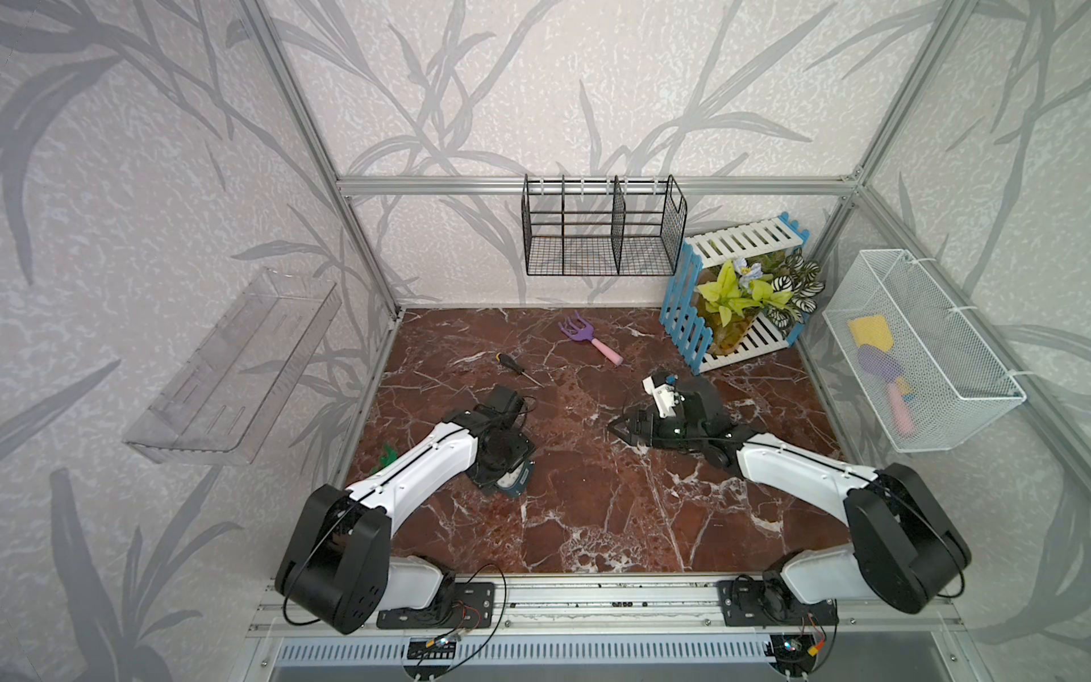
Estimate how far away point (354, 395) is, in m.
1.08
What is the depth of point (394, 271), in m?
1.17
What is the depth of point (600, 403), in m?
1.03
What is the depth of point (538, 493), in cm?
88.5
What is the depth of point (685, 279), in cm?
100.3
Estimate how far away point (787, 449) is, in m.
0.58
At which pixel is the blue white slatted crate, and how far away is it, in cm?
(683, 313), 105.3 cm
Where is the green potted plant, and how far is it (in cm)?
(778, 288), 89.9 cm
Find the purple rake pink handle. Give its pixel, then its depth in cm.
(582, 330), 118.1 cm
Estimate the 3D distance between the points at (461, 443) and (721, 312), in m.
0.59
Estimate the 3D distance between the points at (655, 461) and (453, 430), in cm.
51.1
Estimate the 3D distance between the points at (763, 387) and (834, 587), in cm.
56.0
